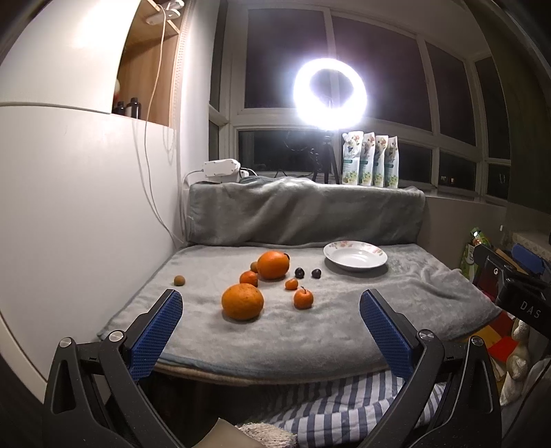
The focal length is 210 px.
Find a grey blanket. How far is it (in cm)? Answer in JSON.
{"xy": [286, 210], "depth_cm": 64.6}
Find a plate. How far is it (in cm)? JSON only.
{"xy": [353, 255], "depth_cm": 57.8}
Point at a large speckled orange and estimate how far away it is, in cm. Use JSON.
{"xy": [241, 299], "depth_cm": 33.1}
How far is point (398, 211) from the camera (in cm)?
63.6
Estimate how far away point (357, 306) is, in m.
0.364
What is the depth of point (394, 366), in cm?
6.5
